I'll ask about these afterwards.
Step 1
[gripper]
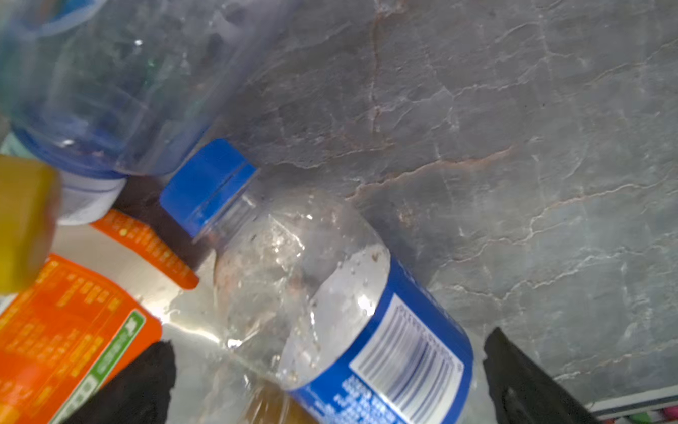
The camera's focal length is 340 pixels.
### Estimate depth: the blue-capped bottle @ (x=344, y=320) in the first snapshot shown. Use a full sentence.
Measured from the camera, the blue-capped bottle @ (x=344, y=320) in the first snapshot shown is 108 mm away.

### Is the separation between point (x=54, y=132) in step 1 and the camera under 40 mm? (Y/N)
N

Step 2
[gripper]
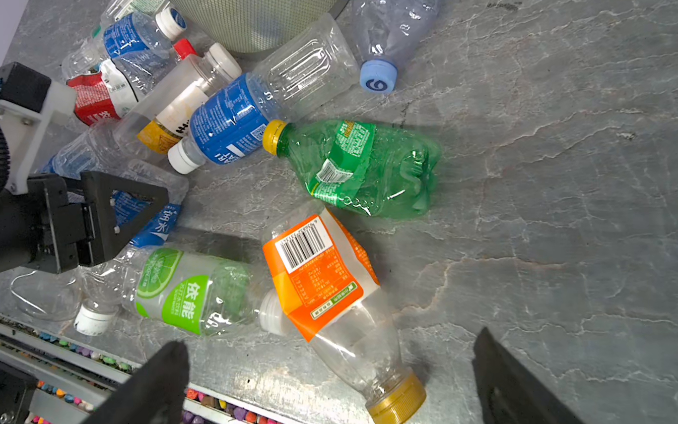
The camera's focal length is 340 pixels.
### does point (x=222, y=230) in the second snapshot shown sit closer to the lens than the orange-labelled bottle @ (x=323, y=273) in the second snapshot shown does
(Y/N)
N

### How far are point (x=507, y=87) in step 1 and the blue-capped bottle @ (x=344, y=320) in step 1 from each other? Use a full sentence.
As the crow flies, point (x=507, y=87) in step 1 to the blue-capped bottle @ (x=344, y=320) in step 1 is 108 mm.

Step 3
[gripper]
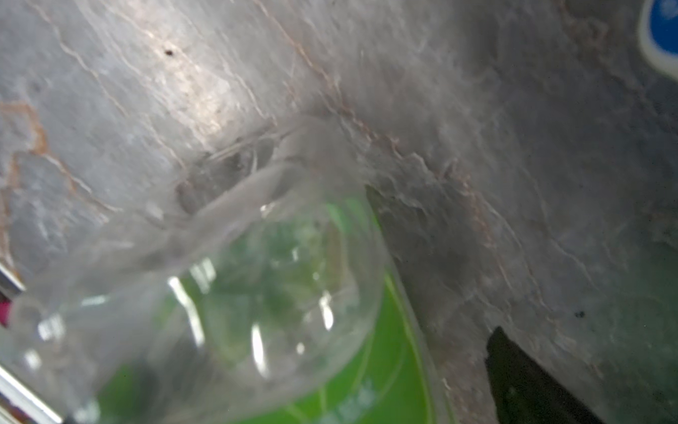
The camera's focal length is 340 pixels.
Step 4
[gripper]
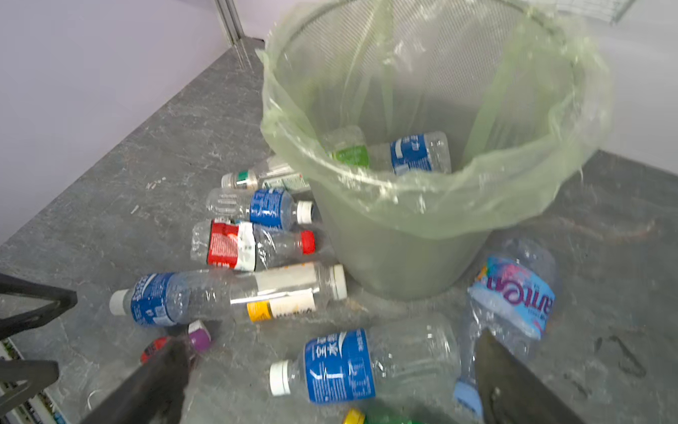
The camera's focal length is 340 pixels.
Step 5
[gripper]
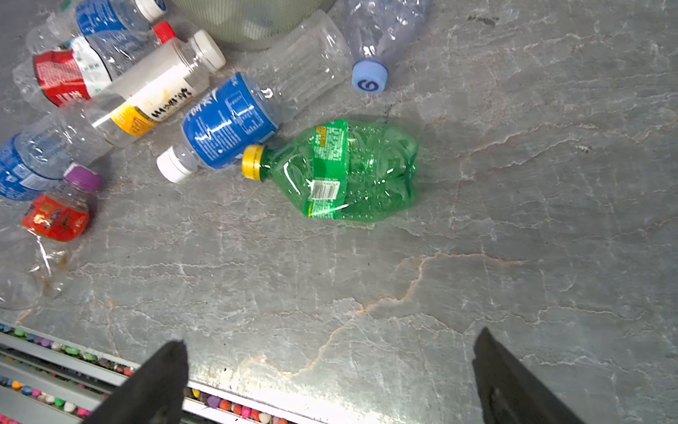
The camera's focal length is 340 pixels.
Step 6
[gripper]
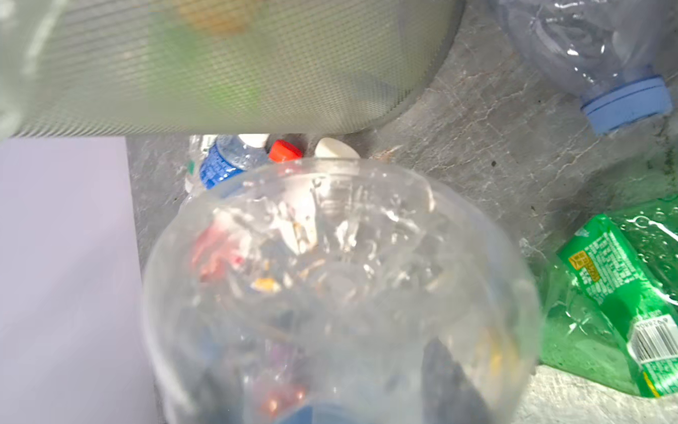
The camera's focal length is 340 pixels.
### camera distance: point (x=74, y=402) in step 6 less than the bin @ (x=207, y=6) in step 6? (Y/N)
N

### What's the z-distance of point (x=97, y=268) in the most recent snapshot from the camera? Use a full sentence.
The depth at point (x=97, y=268) in the most recent snapshot is 639 mm.

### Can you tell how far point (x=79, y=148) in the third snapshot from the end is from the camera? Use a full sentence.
Measured from the camera, point (x=79, y=148) in the third snapshot from the end is 646 mm away.

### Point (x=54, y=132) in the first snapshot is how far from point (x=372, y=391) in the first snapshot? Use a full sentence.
A string stretched from point (x=372, y=391) in the first snapshot to point (x=54, y=132) in the first snapshot would measure 111 mm.

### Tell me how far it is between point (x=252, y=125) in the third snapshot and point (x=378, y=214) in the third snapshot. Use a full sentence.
The segment joining point (x=252, y=125) in the third snapshot and point (x=378, y=214) in the third snapshot has a length of 43 mm.

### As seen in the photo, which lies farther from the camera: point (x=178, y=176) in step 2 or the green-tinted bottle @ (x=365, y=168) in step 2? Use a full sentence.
Of the pair point (x=178, y=176) in step 2 and the green-tinted bottle @ (x=365, y=168) in step 2, the one farther out is point (x=178, y=176) in step 2.

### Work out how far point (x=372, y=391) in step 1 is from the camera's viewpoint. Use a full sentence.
From where the picture was taken, point (x=372, y=391) in step 1 is about 108 mm away.

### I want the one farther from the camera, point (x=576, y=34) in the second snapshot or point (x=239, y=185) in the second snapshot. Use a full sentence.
As for point (x=576, y=34) in the second snapshot and point (x=239, y=185) in the second snapshot, the farther away is point (x=239, y=185) in the second snapshot.

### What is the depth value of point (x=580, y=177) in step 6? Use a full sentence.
The estimated depth of point (x=580, y=177) in step 6 from the camera is 209 mm.

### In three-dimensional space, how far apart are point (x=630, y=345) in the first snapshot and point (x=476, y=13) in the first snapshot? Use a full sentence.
The distance from point (x=630, y=345) in the first snapshot to point (x=476, y=13) in the first snapshot is 182 mm.

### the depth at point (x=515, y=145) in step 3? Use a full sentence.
From the lens, point (x=515, y=145) in step 3 is about 91 mm away.

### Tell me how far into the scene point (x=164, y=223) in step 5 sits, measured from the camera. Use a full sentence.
The range from the camera to point (x=164, y=223) in step 5 is 360 mm.

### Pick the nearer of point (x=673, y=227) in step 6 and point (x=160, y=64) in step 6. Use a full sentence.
In the depth comparison of point (x=673, y=227) in step 6 and point (x=160, y=64) in step 6, the closer one is point (x=160, y=64) in step 6.

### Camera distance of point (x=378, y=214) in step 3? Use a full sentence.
The distance from the camera to point (x=378, y=214) in step 3 comes out to 100 mm.

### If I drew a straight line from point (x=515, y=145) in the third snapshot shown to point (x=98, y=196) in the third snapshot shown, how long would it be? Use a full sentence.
The Euclidean distance from point (x=515, y=145) in the third snapshot shown to point (x=98, y=196) in the third snapshot shown measures 119 mm.

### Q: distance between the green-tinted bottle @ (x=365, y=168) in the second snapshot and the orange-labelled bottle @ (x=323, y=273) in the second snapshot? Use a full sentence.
distance from the green-tinted bottle @ (x=365, y=168) in the second snapshot to the orange-labelled bottle @ (x=323, y=273) in the second snapshot is roughly 84 mm

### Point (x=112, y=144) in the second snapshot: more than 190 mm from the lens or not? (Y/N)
Y

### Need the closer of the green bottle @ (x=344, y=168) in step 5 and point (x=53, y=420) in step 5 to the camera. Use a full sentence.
Looking at the green bottle @ (x=344, y=168) in step 5 and point (x=53, y=420) in step 5, the camera sits closer to the green bottle @ (x=344, y=168) in step 5.

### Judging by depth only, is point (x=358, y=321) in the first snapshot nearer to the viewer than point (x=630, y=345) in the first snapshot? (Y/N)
Y

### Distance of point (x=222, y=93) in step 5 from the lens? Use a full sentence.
From where the picture was taken, point (x=222, y=93) in step 5 is about 295 mm away.

